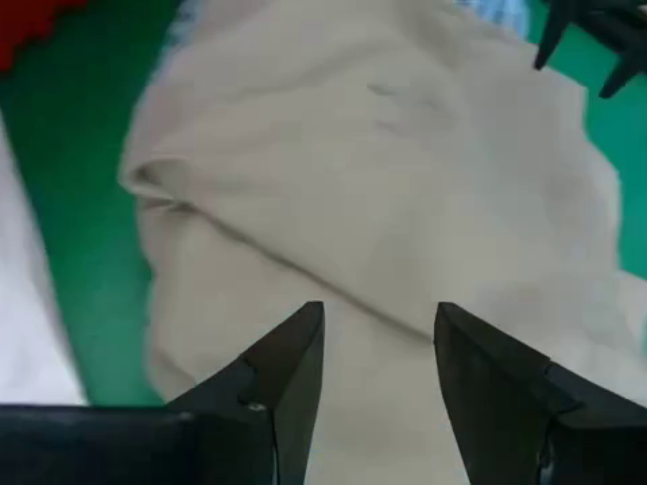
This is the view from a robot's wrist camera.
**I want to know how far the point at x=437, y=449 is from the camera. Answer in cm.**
about 20.9 cm

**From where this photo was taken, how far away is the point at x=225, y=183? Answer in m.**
about 0.208 m

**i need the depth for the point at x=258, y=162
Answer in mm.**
about 216 mm

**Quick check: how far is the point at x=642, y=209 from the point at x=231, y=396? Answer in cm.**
about 43.4 cm

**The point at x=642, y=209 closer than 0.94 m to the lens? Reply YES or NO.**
YES

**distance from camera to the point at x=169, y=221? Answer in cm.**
about 20.8 cm

